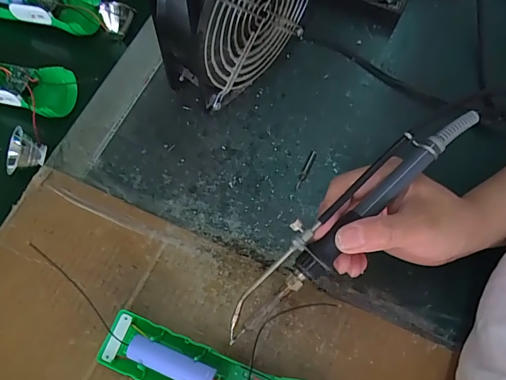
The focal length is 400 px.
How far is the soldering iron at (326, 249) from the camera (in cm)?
26.0
